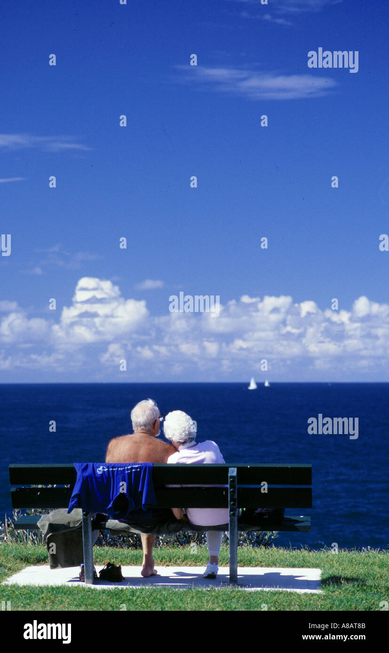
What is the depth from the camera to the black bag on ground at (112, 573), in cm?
624.2
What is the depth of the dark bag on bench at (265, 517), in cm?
626.2
